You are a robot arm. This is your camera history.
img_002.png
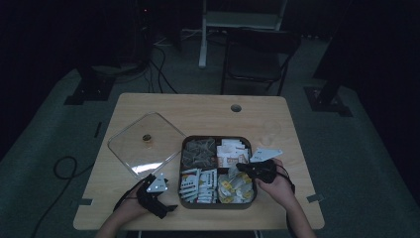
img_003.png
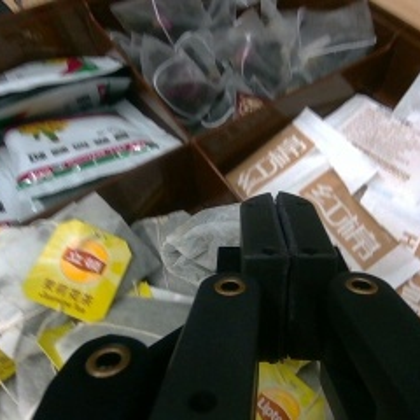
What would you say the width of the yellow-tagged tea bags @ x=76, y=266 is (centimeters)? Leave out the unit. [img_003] 2.9
